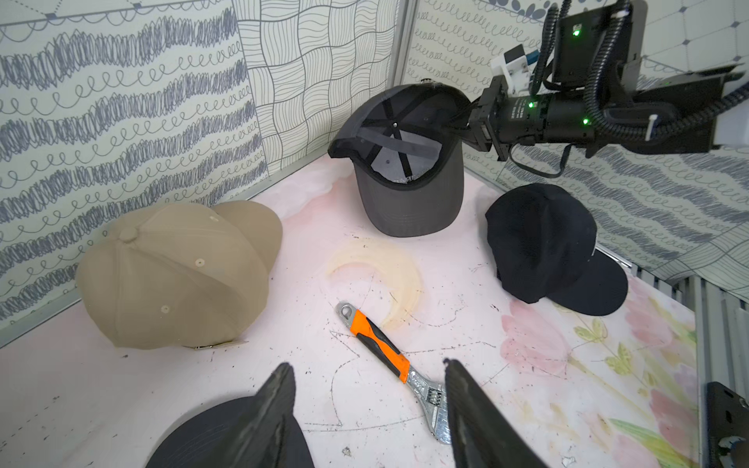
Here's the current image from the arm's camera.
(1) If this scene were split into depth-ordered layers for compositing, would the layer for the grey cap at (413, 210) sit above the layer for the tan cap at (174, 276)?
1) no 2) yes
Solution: 1)
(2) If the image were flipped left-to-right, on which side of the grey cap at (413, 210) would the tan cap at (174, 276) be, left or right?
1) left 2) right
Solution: 2)
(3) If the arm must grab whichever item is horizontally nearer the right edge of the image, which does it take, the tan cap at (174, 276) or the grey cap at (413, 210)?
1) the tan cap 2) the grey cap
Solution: 2)
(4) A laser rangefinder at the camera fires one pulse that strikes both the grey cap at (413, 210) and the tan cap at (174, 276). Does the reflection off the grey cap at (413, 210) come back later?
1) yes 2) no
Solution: 1)
